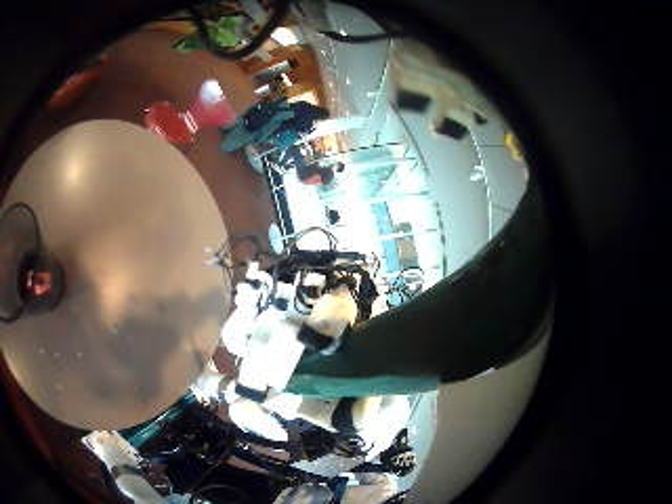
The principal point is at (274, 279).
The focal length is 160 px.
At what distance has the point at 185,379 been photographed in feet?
1.286

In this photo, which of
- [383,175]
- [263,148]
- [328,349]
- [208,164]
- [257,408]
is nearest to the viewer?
[328,349]

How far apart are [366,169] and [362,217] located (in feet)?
4.275

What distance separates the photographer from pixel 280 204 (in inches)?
123.44

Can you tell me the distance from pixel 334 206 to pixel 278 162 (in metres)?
2.106

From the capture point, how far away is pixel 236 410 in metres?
0.318

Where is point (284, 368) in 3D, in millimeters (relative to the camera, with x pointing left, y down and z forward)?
(-5, 44, 71)

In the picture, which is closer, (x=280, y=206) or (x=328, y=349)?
(x=328, y=349)

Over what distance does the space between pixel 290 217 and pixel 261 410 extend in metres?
3.350

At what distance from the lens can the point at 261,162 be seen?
9.081 ft

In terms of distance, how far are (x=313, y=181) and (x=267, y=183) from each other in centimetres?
116.8

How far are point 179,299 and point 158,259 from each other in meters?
0.134

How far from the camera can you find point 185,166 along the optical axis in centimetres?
46.8

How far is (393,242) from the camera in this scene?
3166mm

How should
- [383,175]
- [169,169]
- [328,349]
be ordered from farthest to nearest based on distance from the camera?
[383,175]
[169,169]
[328,349]

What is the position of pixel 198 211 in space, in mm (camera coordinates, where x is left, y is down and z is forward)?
(282, -257, 526)

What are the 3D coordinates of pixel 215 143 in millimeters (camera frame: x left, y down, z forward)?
(820, -1907, 1677)

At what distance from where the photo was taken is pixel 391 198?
307.0 centimetres

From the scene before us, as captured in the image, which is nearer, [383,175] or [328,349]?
[328,349]

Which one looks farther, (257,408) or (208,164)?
(208,164)

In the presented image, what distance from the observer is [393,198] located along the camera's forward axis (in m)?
3.040

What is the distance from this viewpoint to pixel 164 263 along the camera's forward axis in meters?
0.400

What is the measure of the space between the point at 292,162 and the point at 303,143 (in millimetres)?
655
